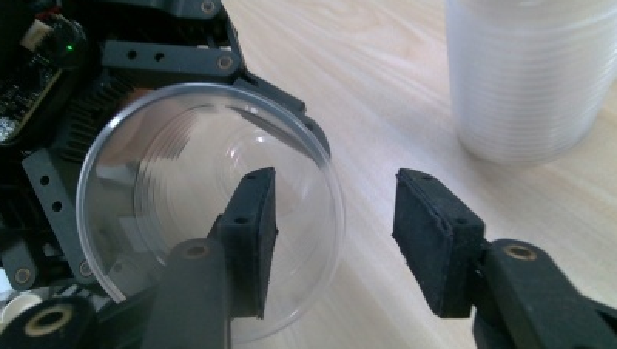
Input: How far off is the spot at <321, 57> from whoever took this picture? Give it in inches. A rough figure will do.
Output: around 12 in
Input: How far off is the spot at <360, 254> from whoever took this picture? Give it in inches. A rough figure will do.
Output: around 8 in
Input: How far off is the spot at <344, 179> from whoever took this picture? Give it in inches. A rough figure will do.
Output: around 9 in
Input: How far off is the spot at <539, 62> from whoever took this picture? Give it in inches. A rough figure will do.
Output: around 5 in
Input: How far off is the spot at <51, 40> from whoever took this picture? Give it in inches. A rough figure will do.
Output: around 4 in
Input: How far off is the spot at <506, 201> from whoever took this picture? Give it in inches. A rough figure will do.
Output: around 7 in
